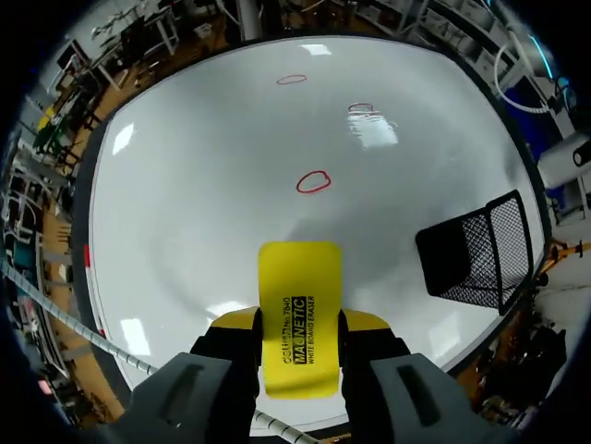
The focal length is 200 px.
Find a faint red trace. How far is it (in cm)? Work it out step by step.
Position in the image: (327, 178)
Edge pixels: (296, 189), (328, 175)
Size in pixels = √((328 − 296)² + (189 − 175)²) = 35 px
Physical size ≈ 3.4 cm
Distance from the camera = focal length × physical size / size in pixels = 200 × 3.4 / 35 = 19.4 cm
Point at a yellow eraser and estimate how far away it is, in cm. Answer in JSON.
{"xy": [300, 290], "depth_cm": 10.0}
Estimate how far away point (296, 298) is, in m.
0.10
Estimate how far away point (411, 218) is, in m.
0.18
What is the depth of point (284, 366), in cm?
9.0
